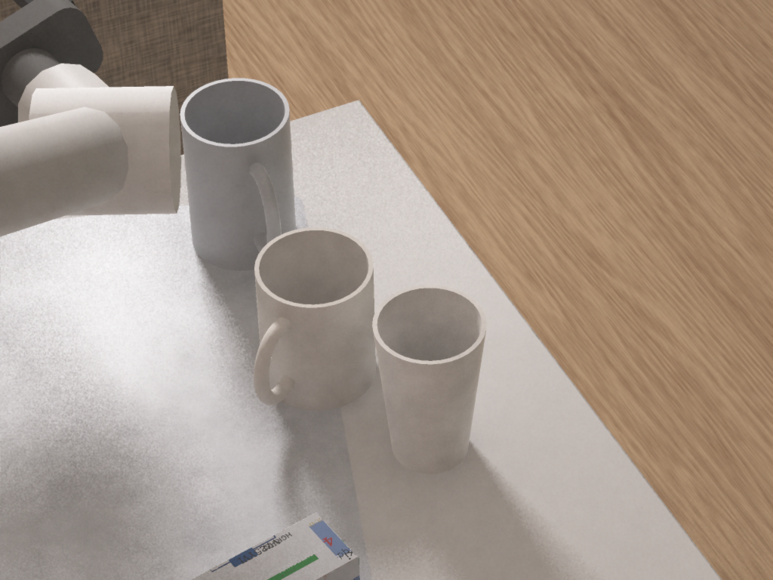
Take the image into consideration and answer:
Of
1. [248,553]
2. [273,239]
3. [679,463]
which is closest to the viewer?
[248,553]

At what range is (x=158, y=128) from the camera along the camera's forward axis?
1453 millimetres

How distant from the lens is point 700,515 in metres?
2.328

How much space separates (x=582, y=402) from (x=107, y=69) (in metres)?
0.703

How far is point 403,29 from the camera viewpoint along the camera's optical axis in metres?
2.904

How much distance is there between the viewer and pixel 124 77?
2141 millimetres

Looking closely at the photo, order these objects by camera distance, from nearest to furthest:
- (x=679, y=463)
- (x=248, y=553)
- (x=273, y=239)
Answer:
(x=248, y=553) → (x=273, y=239) → (x=679, y=463)

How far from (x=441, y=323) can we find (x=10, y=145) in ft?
1.095

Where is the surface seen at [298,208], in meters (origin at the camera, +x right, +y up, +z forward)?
(-0.064, 0.059, 1.749)

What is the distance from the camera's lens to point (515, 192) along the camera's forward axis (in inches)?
105.57

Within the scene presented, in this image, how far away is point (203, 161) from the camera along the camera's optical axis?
1641mm

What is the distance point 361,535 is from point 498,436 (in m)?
0.124

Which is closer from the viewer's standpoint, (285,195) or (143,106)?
(143,106)

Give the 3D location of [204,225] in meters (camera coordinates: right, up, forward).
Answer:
(-0.128, 0.045, 1.684)

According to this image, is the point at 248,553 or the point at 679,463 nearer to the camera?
the point at 248,553

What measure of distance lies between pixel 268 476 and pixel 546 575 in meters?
0.196

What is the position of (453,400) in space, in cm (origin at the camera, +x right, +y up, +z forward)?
(4.2, -7.0, 150.5)

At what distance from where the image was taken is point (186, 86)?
2180 mm

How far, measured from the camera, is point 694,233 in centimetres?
262.6

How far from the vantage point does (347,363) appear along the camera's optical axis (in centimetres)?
157.8

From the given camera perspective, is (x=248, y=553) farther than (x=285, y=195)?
No

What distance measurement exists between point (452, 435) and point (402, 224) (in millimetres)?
249

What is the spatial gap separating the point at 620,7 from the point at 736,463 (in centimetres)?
76.1
